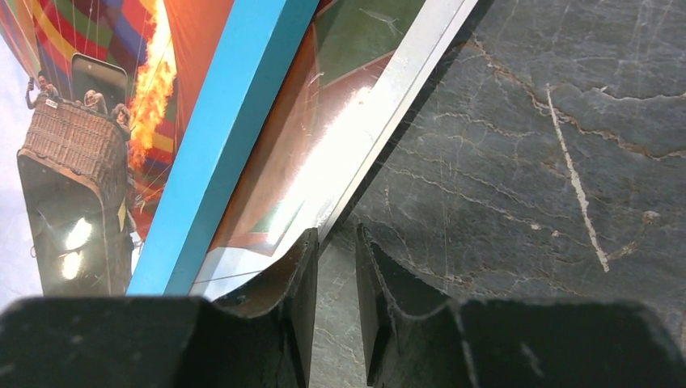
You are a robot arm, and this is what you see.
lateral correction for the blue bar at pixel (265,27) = left
